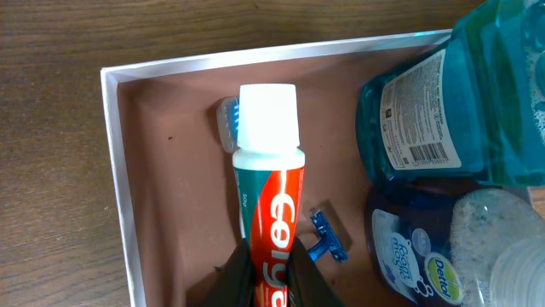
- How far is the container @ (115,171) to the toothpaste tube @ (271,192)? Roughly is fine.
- Looks like 3 inches.
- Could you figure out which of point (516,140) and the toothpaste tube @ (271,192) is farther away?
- My answer is point (516,140).
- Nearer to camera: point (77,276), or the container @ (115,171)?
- The container @ (115,171) is closest.
